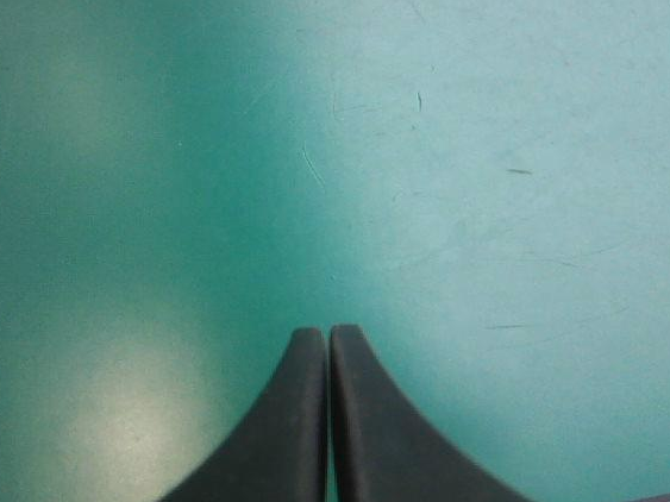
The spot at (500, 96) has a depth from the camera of 25 centimeters.
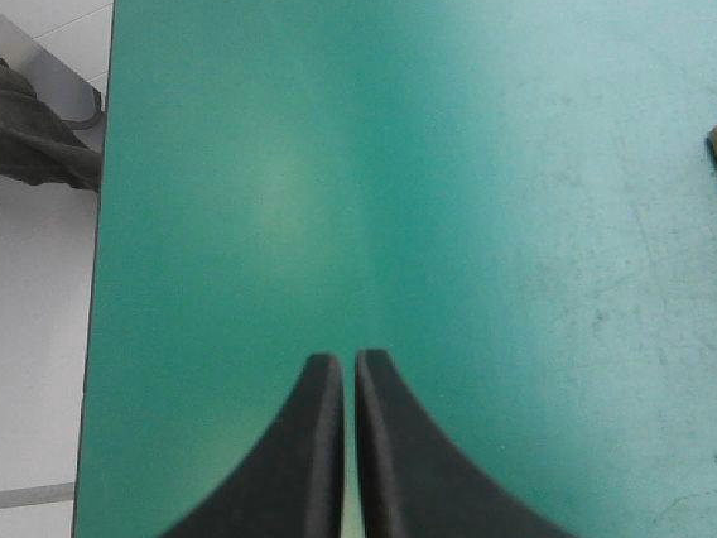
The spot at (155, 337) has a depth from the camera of 41 centimeters.
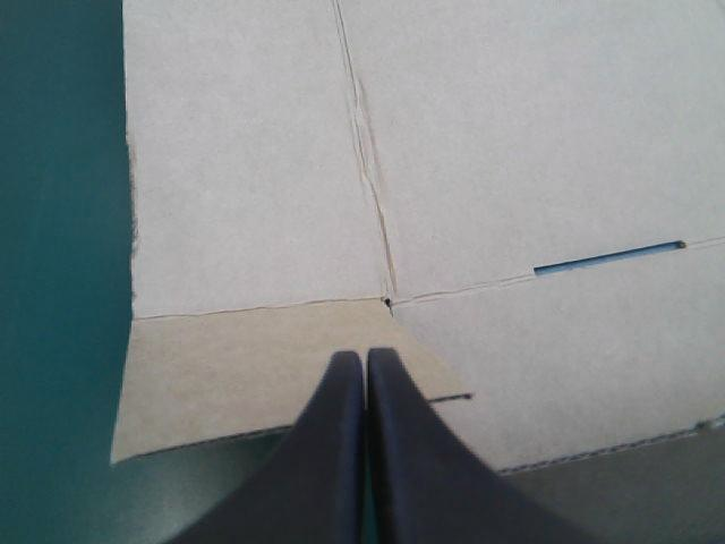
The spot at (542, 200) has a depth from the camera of 24 centimeters.
